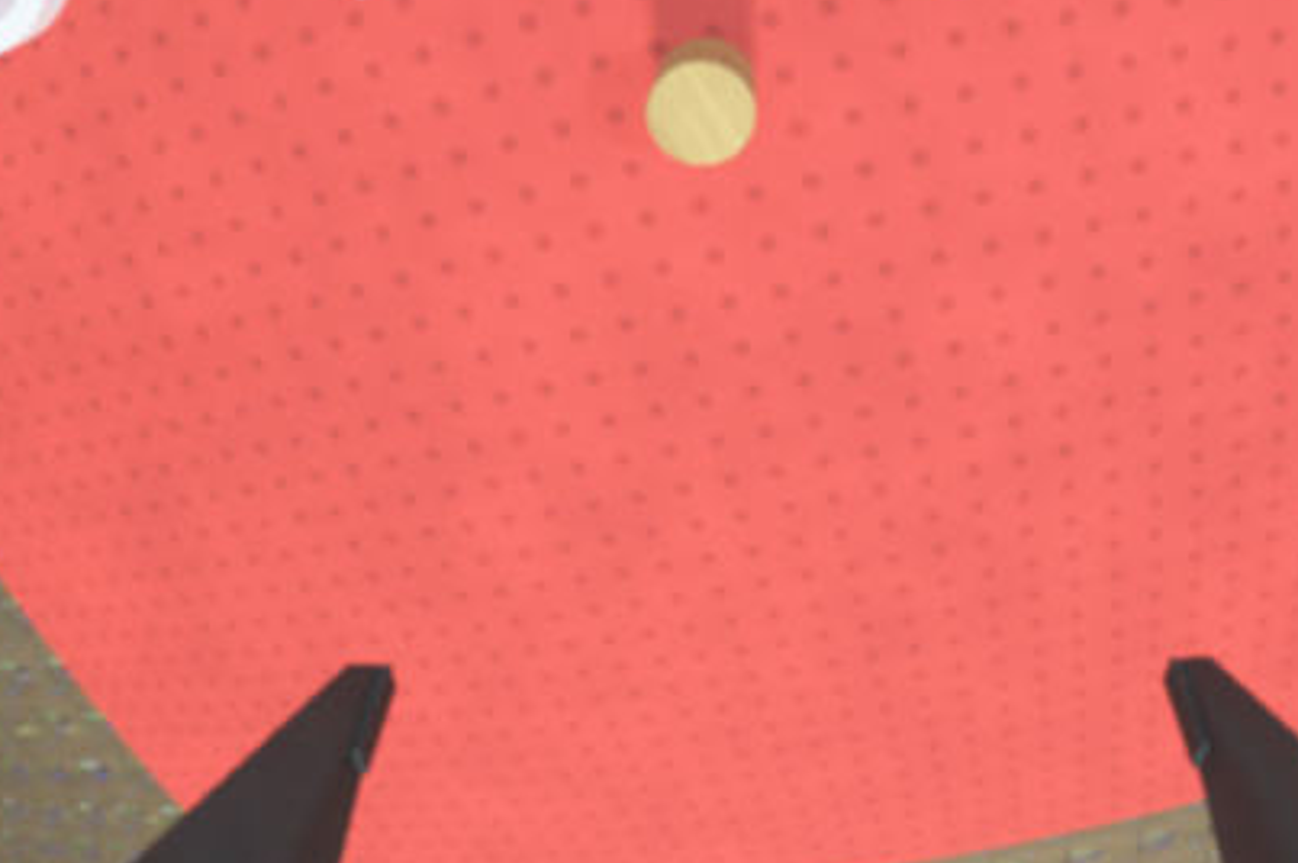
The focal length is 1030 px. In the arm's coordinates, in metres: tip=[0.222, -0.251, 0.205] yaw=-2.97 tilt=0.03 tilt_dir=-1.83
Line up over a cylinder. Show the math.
Cylinder: at (703, 101)
Spot straight below the gripper: (766, 121)
Offset right in the picture ≈ -0.019 m
Offset up in the picture ≈ 0.018 m
Picture right, in the arm's axes = (cos(yaw), sin(yaw)) = (cos(-2.97), sin(-2.97)) = (-0.985, -0.171)
Picture up, in the arm's axes = (-sin(yaw), cos(yaw)) = (0.171, -0.985)
Move = offset right * picture right + offset up * picture up = -0.019 * (-0.985, -0.171) + 0.018 * (0.171, -0.985) = (0.022, -0.014) m
Target = tip + move = (0.222, -0.251) + (0.022, -0.014) = (0.244, -0.265) m
Length of the move = sqrt(0.022^2 + (-0.014)^2) = 0.026 m
Already lined up (within 0.02 m)? 0.026 >= 0.02, so no
